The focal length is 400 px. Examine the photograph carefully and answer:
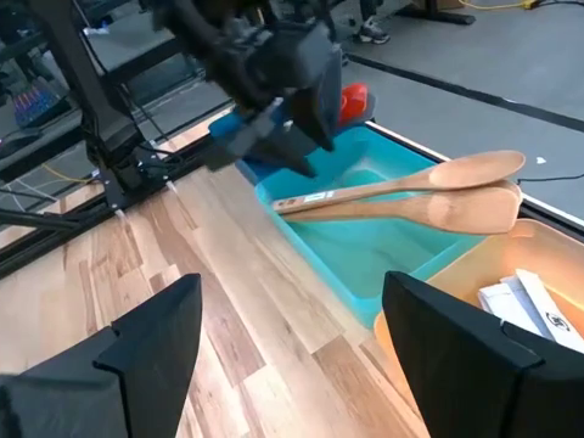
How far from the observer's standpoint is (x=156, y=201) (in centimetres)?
71.3

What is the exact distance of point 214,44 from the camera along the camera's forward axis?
0.340 meters

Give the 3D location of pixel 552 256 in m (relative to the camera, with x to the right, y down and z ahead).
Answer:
(0.243, 0.035, 0.385)

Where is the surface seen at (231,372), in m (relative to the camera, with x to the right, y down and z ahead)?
(-0.065, 0.165, 0.416)

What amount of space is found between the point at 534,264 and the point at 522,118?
1.738m

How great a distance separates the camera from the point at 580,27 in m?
2.288

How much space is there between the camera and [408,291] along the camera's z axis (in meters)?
0.094

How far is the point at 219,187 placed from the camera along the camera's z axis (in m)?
0.689

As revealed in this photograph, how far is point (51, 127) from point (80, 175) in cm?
155.2

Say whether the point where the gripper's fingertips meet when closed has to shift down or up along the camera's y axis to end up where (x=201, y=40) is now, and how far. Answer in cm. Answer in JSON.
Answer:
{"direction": "up", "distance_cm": 17.5}

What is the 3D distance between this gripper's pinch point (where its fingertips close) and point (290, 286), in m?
0.380

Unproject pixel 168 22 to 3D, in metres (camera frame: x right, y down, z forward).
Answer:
(-0.109, -0.172, 0.337)

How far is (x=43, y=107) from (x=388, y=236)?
1.049 meters

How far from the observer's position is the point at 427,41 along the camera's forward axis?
8.994ft

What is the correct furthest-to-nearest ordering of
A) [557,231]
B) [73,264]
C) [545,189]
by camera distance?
[545,189] > [73,264] > [557,231]

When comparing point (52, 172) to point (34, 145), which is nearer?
point (34, 145)

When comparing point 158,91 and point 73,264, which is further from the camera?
point 158,91

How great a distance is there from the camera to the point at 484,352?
0.069 meters

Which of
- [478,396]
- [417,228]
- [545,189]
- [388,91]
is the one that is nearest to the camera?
[478,396]

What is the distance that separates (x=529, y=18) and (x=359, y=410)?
2.949 metres

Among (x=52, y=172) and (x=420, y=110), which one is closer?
(x=420, y=110)

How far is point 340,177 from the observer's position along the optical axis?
0.602m

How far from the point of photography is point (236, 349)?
43.5cm

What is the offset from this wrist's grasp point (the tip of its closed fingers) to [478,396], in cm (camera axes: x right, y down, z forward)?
(3.0, 1.2, -3.9)

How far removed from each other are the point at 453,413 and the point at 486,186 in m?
0.369

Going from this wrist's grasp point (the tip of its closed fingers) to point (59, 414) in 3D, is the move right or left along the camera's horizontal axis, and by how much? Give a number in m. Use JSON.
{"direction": "left", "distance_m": 0.027}

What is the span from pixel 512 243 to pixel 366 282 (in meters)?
0.150
